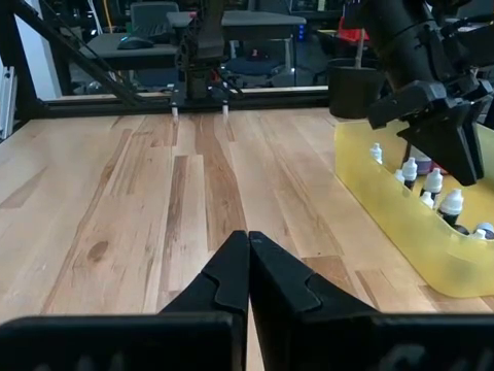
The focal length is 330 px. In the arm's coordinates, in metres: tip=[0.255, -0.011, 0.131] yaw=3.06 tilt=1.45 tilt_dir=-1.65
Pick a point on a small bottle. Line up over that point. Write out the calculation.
Small bottle: at (450, 210)
Spot straight below the gripper: below the image
Gap right in the image ≈ 0.219 m
Gap up in the image ≈ 0.194 m
Image right, in the arm's axes = (cos(yaw), sin(yaw)) = (cos(3.06), sin(3.06)) = (-0.997, 0.082)
Image up, in the arm's axes = (-sin(yaw), cos(yaw)) = (-0.082, -0.997)
Move = gap right * image right + gap up * image up = 0.219 * (-0.997, 0.082) + 0.194 * (-0.082, -0.997) = (-0.234, -0.175) m
New position = tip + move = (0.255, -0.011) + (-0.234, -0.175) = (0.021, -0.186) m
Distance to move = sqrt((-0.234)^2 + (-0.175)^2) = 0.292 m
Already lined up (within 0.02 m)? 0.292 >= 0.02, so no
